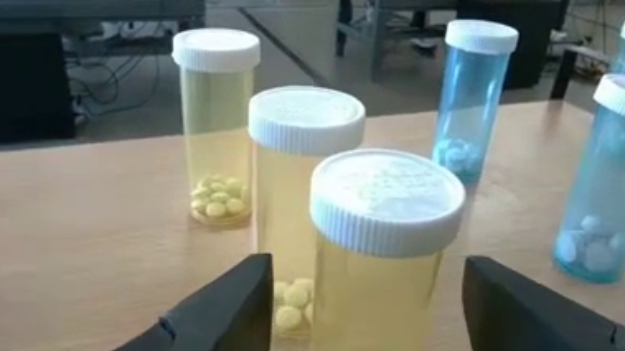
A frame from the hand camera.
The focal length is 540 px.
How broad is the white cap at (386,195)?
0.025 metres
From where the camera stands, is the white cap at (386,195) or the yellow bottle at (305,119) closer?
the white cap
